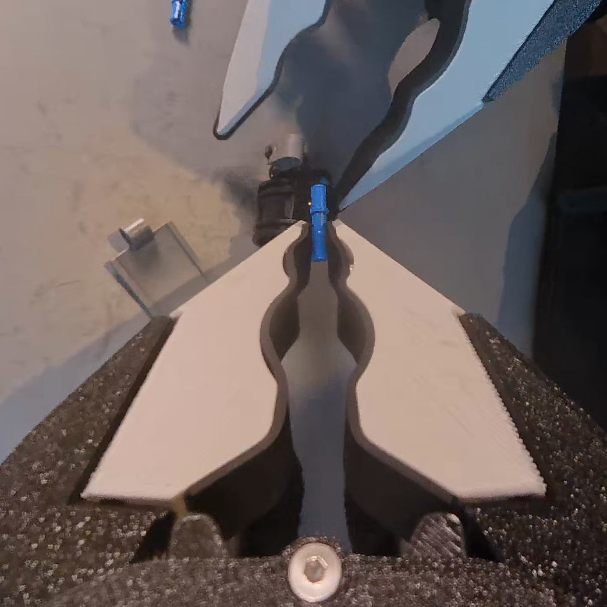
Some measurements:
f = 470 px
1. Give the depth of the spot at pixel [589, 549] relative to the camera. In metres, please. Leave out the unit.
0.058
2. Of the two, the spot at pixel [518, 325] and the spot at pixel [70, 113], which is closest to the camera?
spot at pixel [70, 113]
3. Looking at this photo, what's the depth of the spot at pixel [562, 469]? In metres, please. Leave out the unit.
0.067
